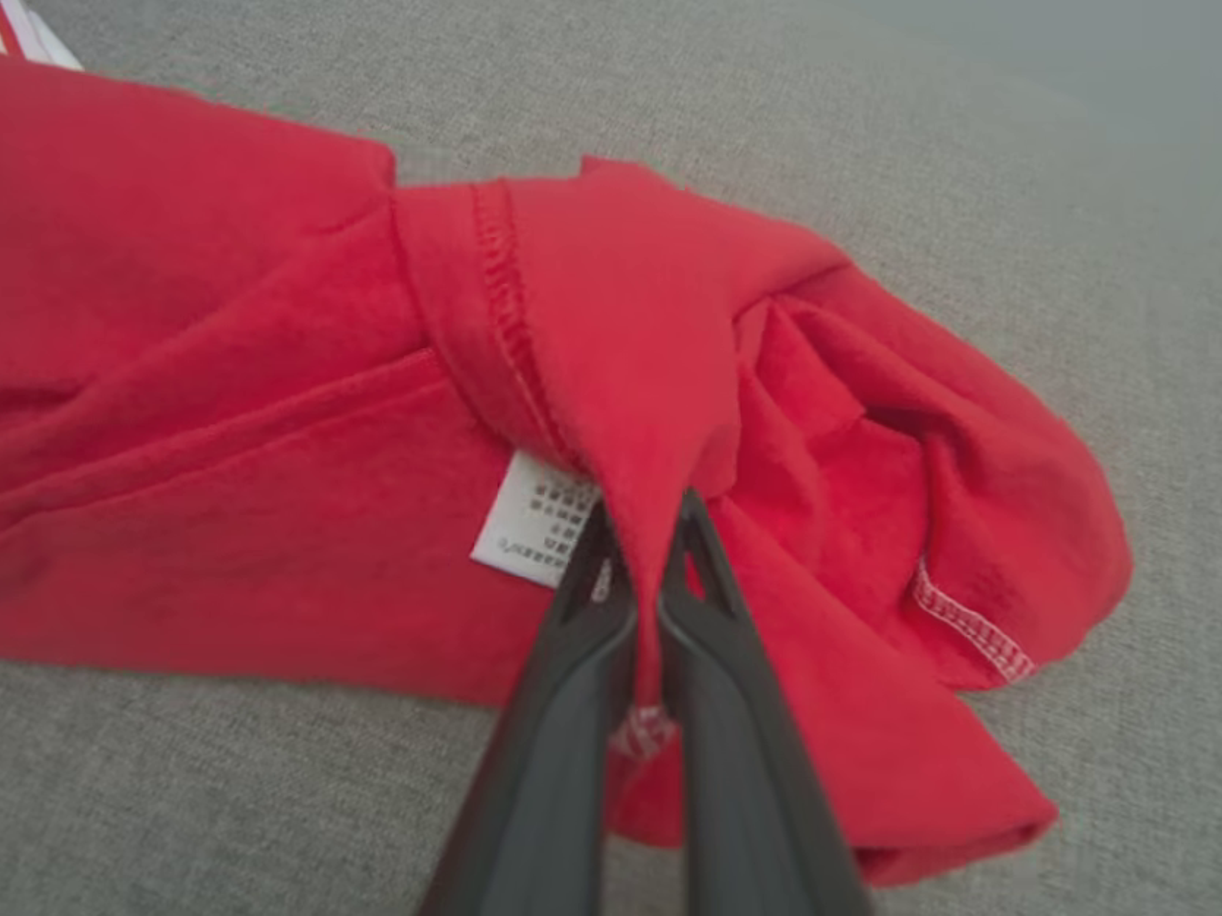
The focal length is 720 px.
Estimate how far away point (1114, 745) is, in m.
0.152
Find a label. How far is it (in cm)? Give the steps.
Location: (543, 501)
Edge pixels: (512, 572), (559, 470)
Span in the image = sqrt((559 - 512)**2 + (572 - 470)**2) = 112 px
Actual span ~ 1.8 cm
Distance = focal length * actual span / span in the image = 720 * 1.8 / 112 = 11.6 cm
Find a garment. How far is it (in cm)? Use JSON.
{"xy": [133, 369], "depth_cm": 10.5}
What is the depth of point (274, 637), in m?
0.122
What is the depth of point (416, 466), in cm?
10.9
